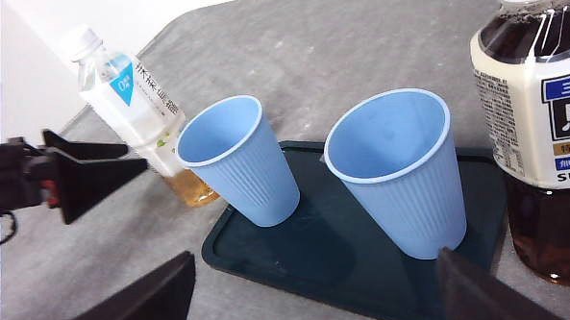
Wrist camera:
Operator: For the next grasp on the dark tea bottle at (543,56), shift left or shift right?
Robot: Right
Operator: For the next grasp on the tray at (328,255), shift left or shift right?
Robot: Right
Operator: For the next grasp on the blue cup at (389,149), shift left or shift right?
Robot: Right
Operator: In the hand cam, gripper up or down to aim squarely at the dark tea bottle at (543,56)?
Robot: Up
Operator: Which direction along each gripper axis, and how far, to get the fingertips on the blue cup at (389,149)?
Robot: 5.5 cm right, 3.7 cm down and 20.0 cm forward
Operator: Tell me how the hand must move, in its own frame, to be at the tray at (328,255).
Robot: 1.0 cm right, 13.2 cm down and 20.3 cm forward
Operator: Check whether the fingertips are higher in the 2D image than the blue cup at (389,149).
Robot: No
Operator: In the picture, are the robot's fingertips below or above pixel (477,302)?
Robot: Above
